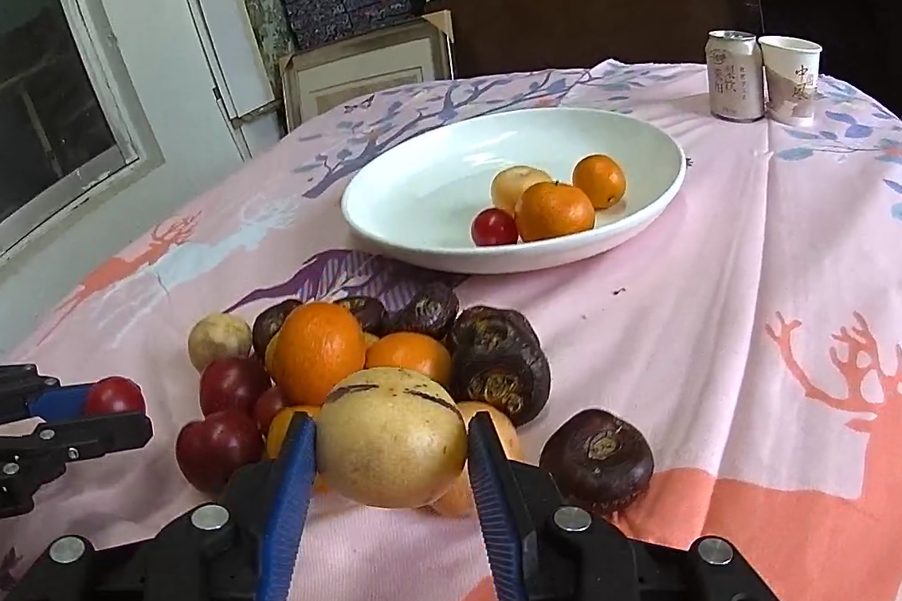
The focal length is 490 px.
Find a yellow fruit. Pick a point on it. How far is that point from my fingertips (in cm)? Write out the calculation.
Where the fingertips would meet: at (398, 437), depth: about 12.9 cm
Yellow fruit: at (391, 449), depth: about 11.3 cm
Ahead = object depth - fingertip depth = 11.3 - 12.9 = -1.6 cm
Right of the fingertips: about -0.2 cm
Down from the fingertips: about -0.2 cm
Distance = sqrt(ahead^2 + right^2 + down^2) = sqrt((-1.6)^2 + (-0.2)^2 + (-0.2)^2) = 1.6 cm
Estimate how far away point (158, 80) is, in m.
1.294
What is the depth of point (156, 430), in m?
0.260
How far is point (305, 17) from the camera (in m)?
1.547
